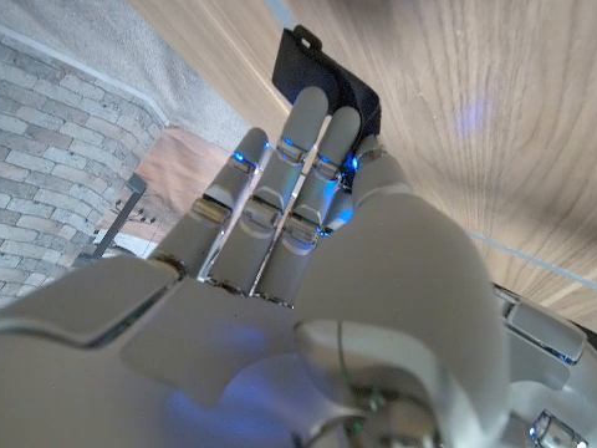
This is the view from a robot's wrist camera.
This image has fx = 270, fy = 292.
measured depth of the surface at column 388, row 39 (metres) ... 0.162
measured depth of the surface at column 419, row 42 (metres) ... 0.151
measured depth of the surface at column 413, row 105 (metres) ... 0.199
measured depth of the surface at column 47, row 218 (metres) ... 0.414
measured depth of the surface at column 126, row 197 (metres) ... 0.471
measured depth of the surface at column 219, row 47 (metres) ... 0.311
